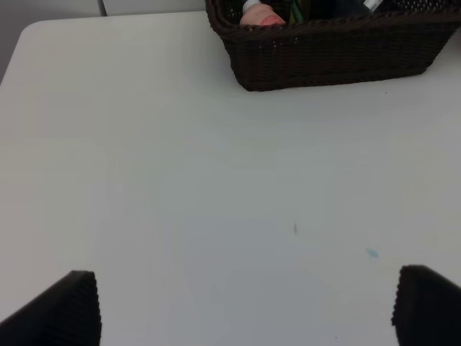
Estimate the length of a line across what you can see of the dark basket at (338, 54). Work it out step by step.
Actual size ≈ 23.7 cm
Opposite edges: (224, 45), (444, 45)
Apparent size = 444 − 224 = 220 px
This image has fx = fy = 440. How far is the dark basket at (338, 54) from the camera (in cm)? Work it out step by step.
Distance = focal length × actual size ÷ apparent size = 440 × 23.7 ÷ 220 = 47.4 cm
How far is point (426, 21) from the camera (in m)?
0.425
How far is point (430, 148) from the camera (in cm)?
46.6
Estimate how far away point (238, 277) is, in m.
0.377
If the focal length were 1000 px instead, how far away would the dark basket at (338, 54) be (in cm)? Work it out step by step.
Distance = focal length × actual size ÷ apparent size = 1000 × 23.7 ÷ 220 = 107.7 cm
